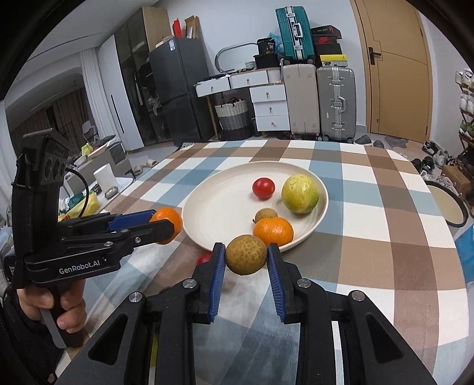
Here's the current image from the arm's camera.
between the red tomato near [263, 187] and the yellow-green fruit near [300, 193], the smaller one irl is the red tomato.
toward the white plate near [219, 213], the camera-relative depth direction for the brown round fruit near [246, 258]: farther
The side of the image the large orange near [174, 215] must move toward to reach the yellow-green fruit near [300, 193] is the right.
Seen from the camera, the offset of the white plate near [219, 213] from the small orange near [273, 232] is 6.3cm to the left, 1.3cm up and 9.2cm forward.
For the large orange near [174, 215] to get to the brown round fruit near [246, 258], it must be dragged across the image to the right.
the on-screen vertical direction for getting the brown round fruit near [246, 258] to the yellow-green fruit near [300, 193] is up
